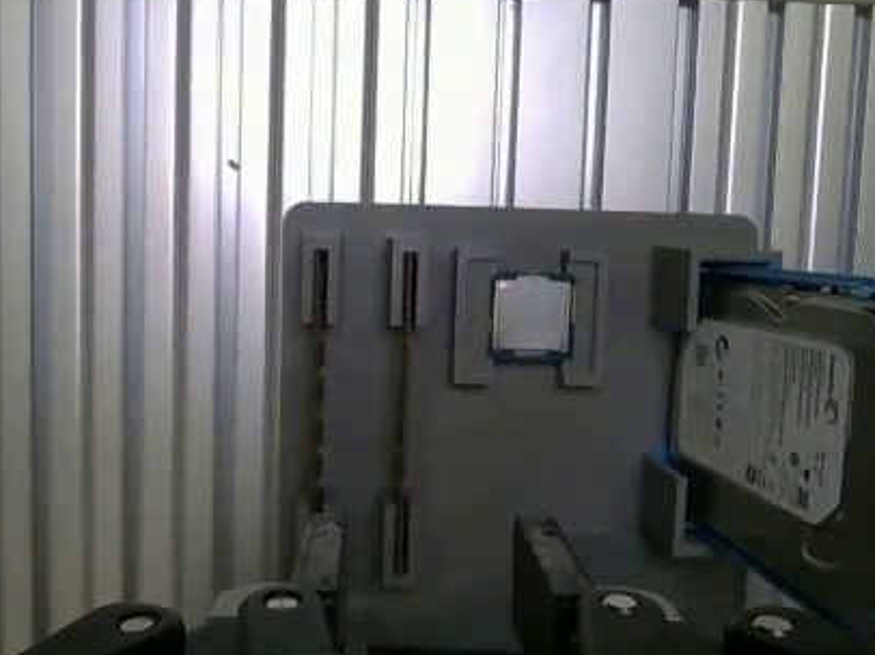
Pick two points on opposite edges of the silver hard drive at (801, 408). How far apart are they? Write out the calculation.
Actual span ≈ 9.9 cm
Endpoints: (783, 584), (813, 291)
Span in the image = √((813 − 783)² + (584 − 291)²) = 295 px
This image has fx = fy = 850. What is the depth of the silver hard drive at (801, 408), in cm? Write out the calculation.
Depth = focal length × actual span ÷ span in the image = 850 × 9.9 ÷ 295 = 28.5 cm
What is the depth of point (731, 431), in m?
0.320
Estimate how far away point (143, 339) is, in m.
0.368
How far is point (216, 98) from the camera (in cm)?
36.1
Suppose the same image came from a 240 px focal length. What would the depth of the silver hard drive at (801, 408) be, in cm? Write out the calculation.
Depth = focal length × actual span ÷ span in the image = 240 × 9.9 ÷ 295 = 8.1 cm
